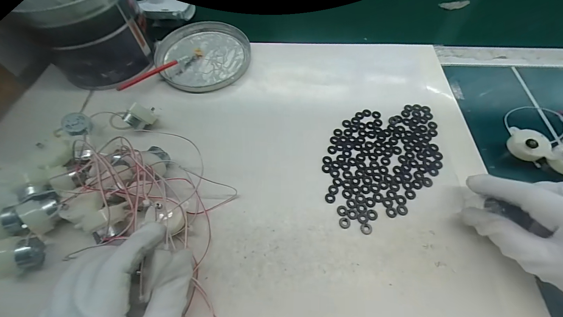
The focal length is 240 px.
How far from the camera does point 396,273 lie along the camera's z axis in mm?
213

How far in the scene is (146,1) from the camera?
1.200 ft

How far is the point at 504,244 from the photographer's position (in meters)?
0.199

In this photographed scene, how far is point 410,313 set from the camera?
0.652 feet

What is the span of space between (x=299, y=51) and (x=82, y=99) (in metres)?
0.299

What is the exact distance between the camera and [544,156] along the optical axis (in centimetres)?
24.4

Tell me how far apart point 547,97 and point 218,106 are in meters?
0.419

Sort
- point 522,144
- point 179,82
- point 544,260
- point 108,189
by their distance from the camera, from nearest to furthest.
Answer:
1. point 544,260
2. point 108,189
3. point 522,144
4. point 179,82

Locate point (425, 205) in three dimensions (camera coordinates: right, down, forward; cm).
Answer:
(14.5, 4.7, 24.4)

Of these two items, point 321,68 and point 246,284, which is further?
point 321,68

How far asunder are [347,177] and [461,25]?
0.794 metres

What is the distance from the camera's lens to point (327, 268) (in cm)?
21.5

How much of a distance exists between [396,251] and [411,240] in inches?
0.75

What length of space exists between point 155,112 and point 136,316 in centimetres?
21.4

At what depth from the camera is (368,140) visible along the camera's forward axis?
0.282 m

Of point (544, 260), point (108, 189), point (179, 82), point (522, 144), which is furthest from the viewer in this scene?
point (179, 82)

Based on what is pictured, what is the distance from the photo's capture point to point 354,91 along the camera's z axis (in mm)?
315

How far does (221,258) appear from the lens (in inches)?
8.67

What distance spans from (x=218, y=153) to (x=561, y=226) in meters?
0.293

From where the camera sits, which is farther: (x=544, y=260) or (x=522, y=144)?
(x=522, y=144)

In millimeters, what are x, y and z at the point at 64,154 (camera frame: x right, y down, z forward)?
(-228, -5, 256)

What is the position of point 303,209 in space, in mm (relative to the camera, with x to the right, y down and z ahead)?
(22, 51, 243)

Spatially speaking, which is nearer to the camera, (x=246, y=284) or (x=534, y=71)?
(x=246, y=284)
